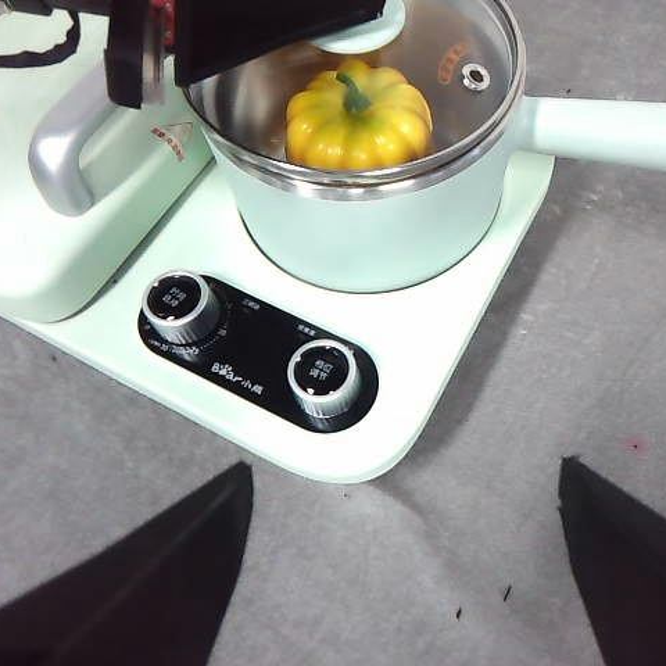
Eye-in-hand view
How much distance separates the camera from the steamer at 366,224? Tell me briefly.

It's roughly 27.8 centimeters from the lens.

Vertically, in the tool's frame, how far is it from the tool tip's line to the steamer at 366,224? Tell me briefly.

Roughly 1.6 centimeters up.

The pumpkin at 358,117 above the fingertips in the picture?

Yes.

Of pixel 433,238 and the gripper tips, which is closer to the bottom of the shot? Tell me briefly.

The gripper tips are closer to the bottom edge than pixel 433,238.

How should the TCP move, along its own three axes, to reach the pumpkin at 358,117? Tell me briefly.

2.4 centimeters left, 5.8 centimeters up and 23.7 centimeters forward from the fingertips.

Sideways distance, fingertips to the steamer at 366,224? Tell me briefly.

Close to 1.7 centimeters left.

